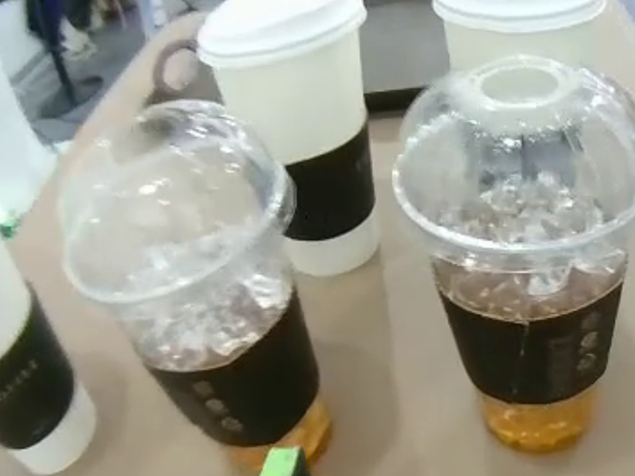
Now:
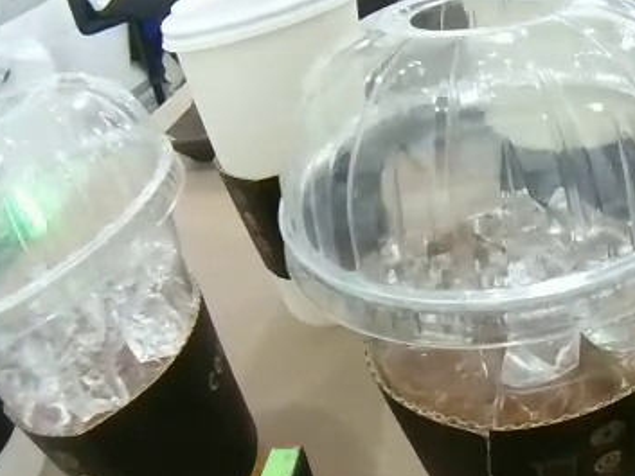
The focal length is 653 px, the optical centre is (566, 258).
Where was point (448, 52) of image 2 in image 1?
[513, 116]
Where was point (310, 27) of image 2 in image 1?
[331, 48]
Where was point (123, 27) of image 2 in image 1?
out of view
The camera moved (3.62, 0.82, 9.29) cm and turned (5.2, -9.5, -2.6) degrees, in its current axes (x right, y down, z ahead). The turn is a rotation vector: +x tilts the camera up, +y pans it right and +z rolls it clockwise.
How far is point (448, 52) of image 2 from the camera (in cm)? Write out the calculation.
Same point in image 1: (513, 116)
Lens distortion: too large to triangulate
Depth ≈ 9.9 cm
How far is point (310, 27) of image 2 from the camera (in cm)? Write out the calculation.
Same point in image 1: (331, 48)
Lens distortion: too large to triangulate
Depth ≈ 22.0 cm
